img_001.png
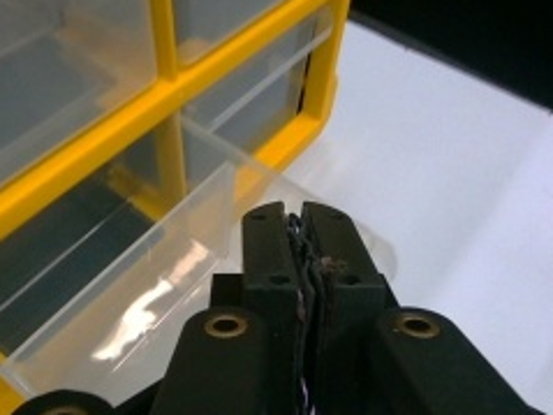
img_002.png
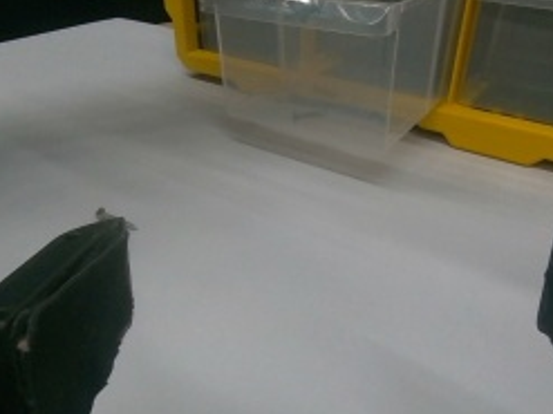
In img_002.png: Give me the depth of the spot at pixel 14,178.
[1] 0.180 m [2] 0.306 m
[2]
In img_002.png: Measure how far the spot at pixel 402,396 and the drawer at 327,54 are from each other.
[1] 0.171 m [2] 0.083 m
[1]
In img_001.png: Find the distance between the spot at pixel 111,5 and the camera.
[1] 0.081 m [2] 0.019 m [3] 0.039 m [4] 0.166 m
[4]
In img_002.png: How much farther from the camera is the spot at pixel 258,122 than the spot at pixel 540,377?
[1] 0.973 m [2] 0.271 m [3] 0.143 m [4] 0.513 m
[3]
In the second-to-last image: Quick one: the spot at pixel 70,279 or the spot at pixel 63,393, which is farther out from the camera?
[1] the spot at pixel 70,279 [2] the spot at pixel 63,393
[1]
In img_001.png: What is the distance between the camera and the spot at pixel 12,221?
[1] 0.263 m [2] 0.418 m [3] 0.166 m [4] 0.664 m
[3]
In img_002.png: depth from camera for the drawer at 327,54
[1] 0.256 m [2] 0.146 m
[1]
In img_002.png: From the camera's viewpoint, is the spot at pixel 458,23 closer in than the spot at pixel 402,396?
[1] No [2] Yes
[1]
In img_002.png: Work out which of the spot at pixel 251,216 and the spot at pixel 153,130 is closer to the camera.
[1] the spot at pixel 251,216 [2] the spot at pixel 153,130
[1]
